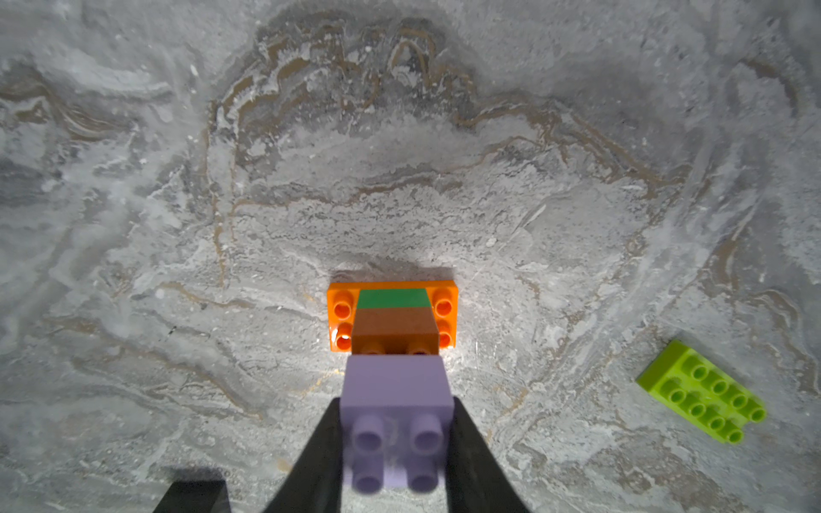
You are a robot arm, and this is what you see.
[request] A sideways reach starts at the green square brick seen at (682, 380) and ends at the lilac square brick seen at (397, 399). Which image direction is that, left or right?
[reply] left
[request] In the camera image, is it false that the lilac square brick seen at (397, 399) isn't on the green square brick seen at (682, 380)'s left?
[reply] yes
